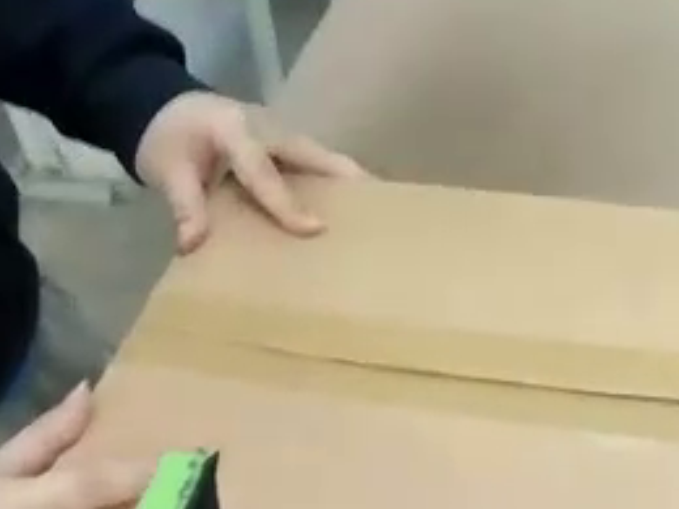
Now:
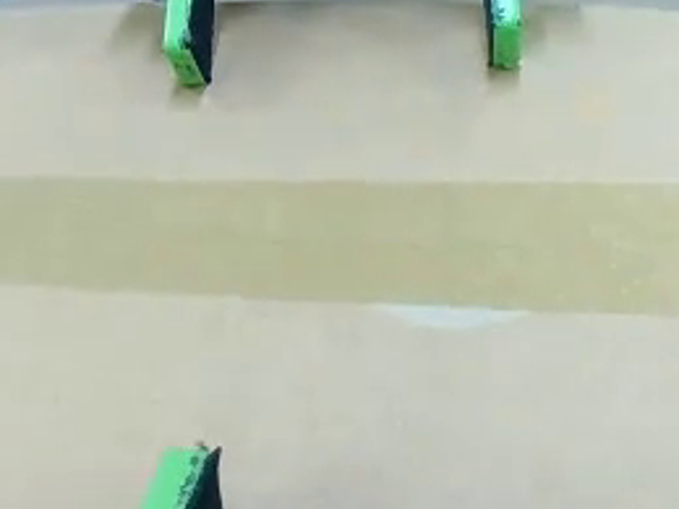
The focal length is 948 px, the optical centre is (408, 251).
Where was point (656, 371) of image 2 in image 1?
out of view
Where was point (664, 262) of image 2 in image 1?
out of view
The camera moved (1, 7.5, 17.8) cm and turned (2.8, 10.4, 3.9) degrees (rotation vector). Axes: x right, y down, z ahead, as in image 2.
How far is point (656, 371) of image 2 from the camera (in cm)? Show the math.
Match in image 1: out of view, so can't triangulate
Depth ~ 18.2 cm
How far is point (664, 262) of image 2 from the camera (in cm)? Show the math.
Match in image 1: out of view, so can't triangulate
Depth ~ 20.5 cm
